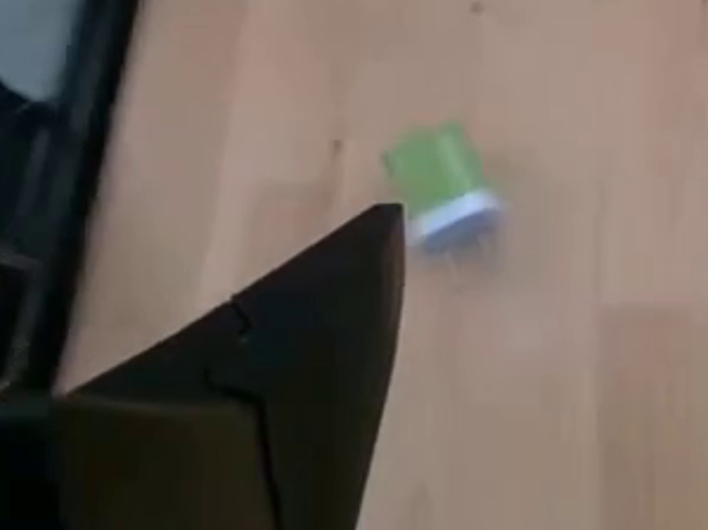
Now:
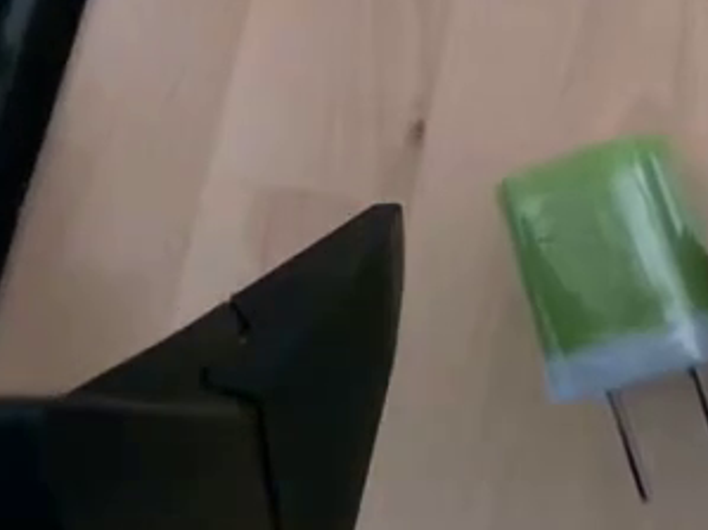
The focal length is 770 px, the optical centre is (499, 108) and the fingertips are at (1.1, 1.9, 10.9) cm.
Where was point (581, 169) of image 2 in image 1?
[422, 138]
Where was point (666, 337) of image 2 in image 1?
[461, 201]
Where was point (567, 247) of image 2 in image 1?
[417, 171]
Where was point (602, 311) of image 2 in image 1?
[433, 193]
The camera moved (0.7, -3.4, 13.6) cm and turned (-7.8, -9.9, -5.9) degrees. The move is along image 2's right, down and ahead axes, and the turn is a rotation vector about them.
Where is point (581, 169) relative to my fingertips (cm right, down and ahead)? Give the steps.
Same point in image 1: (422, 138)
Lens distortion: small
With the camera's turn undone = (422, 138) rotated by (7.8, 9.9, 5.9) degrees = (558, 32)
Parallax in y = 32 - 169 = -137 px
Pixels from centre = 32 - 108 = -76 px
Depth = (focal length × move down - pixels from centre × move ahead) / parallax = (770 × (-3.4) - (-76) × 13.6) / (-137) = (-2618 - (-1033.6)) / (-137) = -1584.4 / (-137) = 11.6 cm
Right of the camera = (x - centre x) × depth / focal length = (581 - 499) × 11.6 / 770 = 1.2 cm
Down from the camera = (y - centre y) × depth / focal length = (169 - 108) × 11.6 / 770 = 0.9 cm
Offset = (right, down, depth) - fingertips = (1.2, 0.9, 11.6) - (1.1, 1.9, 10.9) = (0.1, -1.0, 0.7) cm
Would closing now pinch that exact spot? maybe
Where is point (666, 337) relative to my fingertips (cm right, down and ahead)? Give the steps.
Same point in image 1: (461, 201)
Lens distortion: small
With the camera's turn undone = (461, 201) rotated by (7.8, 9.9, 5.9) degrees = (590, 98)
Parallax in y = 98 - 337 = -239 px
Pixels from centre = 98 - 108 = -10 px
Depth = (focal length × move down - pixels from centre × move ahead) / parallax = (770 × (-3.4) - (-10) × 13.6) / (-239) = (-2618 - (-136)) / (-239) = -2482 / (-239) = 10.4 cm
Right of the camera = (x - centre x) × depth / focal length = (666 - 499) × 10.4 / 770 = 2.3 cm
Down from the camera = (y - centre y) × depth / focal length = (337 - 108) × 10.4 / 770 = 3.1 cm
Offset = (right, down, depth) - fingertips = (2.3, 3.1, 10.4) - (1.1, 1.9, 10.9) = (1.2, 1.2, -0.5) cm
Would closing now pinch that exact spot? yes
